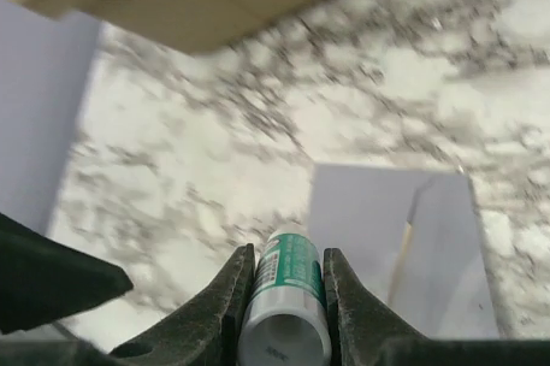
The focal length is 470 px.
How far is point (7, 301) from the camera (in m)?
0.216
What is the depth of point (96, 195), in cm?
57.7
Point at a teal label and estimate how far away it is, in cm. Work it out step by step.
Pixel: (290, 264)
Edge pixels: (259, 263), (320, 270)
Size in the image = √((320 − 259)² + (270 − 263)²) = 61 px
True size ≈ 1.7 cm
Distance = focal length × true size ÷ size in the image = 470 × 1.7 ÷ 61 = 13.1 cm
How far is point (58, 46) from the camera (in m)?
0.618
